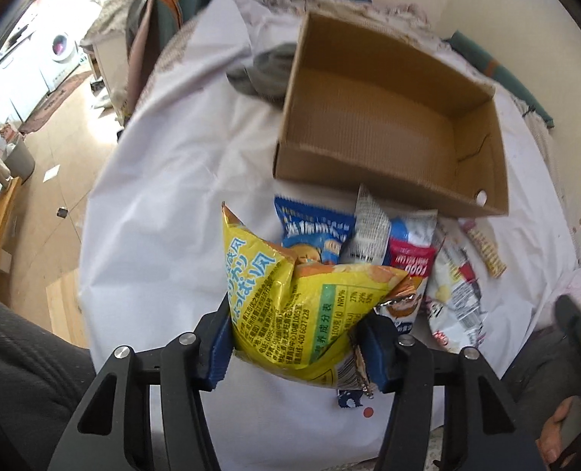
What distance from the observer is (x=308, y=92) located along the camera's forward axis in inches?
10.65

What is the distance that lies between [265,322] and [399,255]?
0.439 ft

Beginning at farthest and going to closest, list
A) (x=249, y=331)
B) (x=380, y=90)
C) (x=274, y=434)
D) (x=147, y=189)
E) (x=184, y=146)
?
(x=380, y=90), (x=184, y=146), (x=147, y=189), (x=274, y=434), (x=249, y=331)

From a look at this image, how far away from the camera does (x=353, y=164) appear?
0.176 meters

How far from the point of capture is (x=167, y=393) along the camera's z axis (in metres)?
0.048

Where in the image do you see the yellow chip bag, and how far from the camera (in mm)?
(294, 299), 82 mm

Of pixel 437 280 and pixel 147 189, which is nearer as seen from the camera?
pixel 437 280

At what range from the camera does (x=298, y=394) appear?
155 millimetres

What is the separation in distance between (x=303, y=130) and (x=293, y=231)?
0.148m

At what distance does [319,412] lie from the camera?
0.147 m

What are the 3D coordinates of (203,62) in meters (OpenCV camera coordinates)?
(-0.146, -0.285, 0.288)

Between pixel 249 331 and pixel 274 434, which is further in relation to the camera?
pixel 274 434

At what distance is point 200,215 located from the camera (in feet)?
0.703

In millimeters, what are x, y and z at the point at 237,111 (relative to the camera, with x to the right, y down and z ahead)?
(-74, -172, 286)

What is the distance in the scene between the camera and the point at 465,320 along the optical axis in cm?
14.4

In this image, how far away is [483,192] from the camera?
0.236 meters

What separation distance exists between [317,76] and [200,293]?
1.011 ft

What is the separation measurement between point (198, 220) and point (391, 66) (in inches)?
12.07
